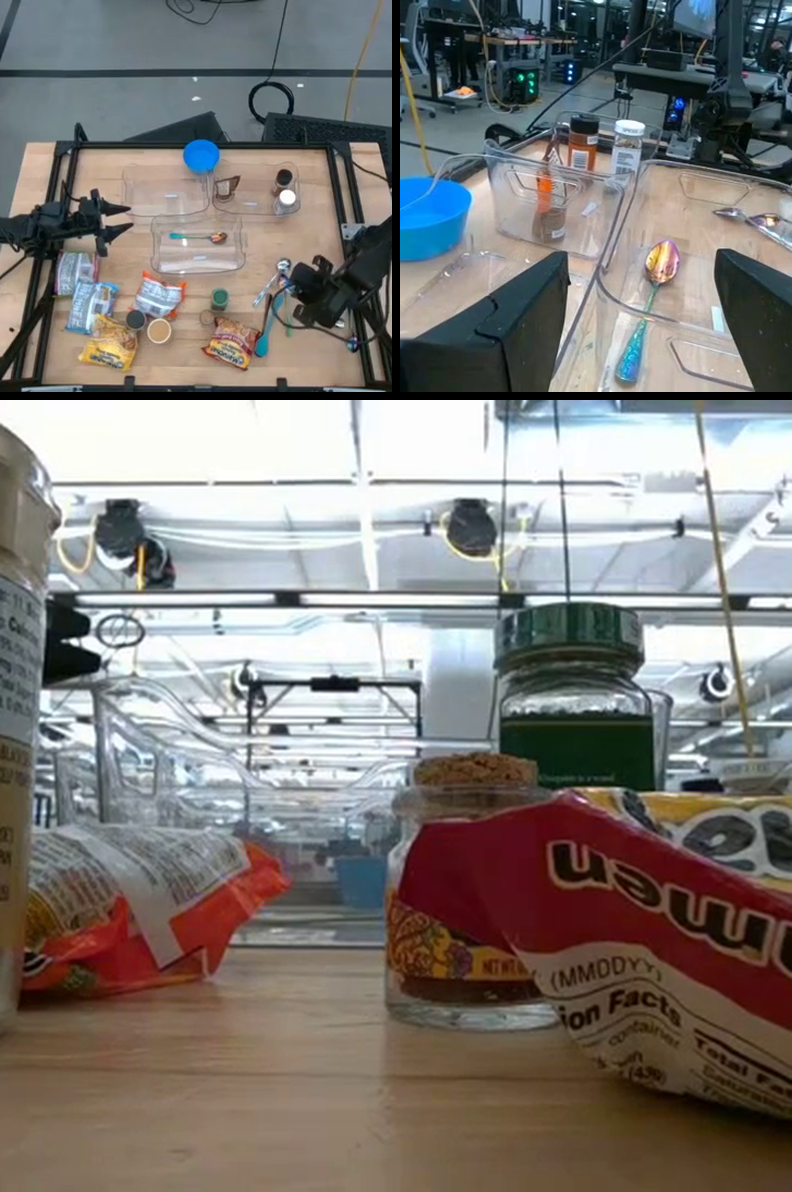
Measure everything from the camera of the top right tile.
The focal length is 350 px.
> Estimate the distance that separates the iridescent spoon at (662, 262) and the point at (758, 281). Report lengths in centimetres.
31.8
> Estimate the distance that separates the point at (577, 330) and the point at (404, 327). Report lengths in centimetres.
13.7
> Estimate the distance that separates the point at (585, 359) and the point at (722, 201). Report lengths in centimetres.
40.6
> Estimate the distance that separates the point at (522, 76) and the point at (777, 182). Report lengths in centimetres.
363.9
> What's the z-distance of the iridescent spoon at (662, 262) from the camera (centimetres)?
39.1
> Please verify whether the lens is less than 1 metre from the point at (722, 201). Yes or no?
Yes.
